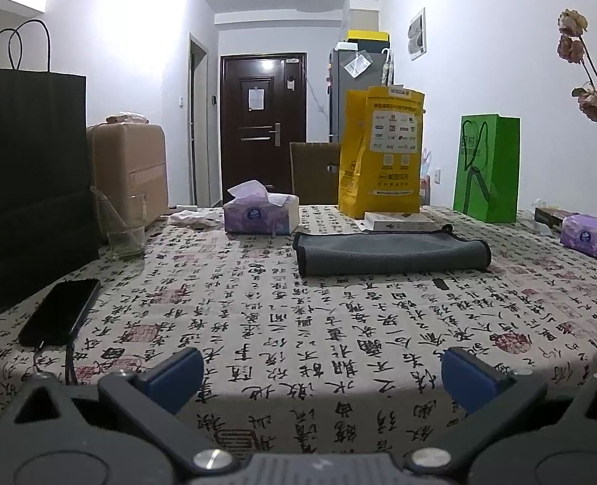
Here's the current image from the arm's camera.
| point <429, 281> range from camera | 0.48 m |
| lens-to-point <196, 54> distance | 3.80 m |
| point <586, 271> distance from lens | 0.49 m |
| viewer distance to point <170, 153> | 3.10 m |
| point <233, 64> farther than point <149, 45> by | 2.03 m |
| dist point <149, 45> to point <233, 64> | 2.21 m |
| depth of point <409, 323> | 0.37 m |
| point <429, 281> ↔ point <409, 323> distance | 0.13 m |
